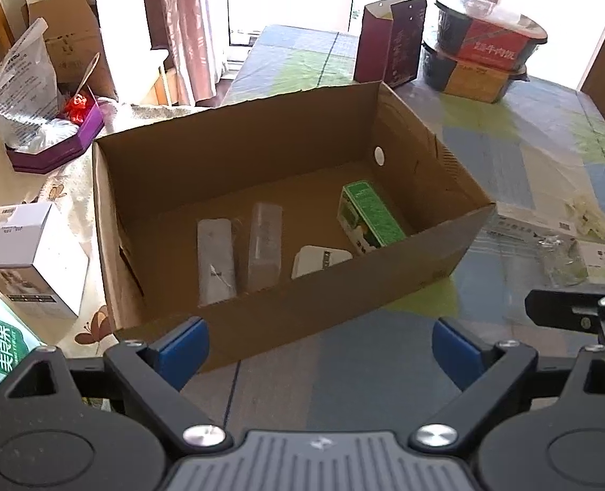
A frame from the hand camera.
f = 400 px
The camera's distance to the spot at pixel 446,114 is greater than its distance to the white cube-shaped carton at pixel 31,259 by 11 cm.
Of the open brown cardboard box at pixel 244,184 and the bench at pixel 542,142, the camera is closer to the open brown cardboard box.
The distance from the camera to the long white packet at pixel 218,268 is 40 cm.
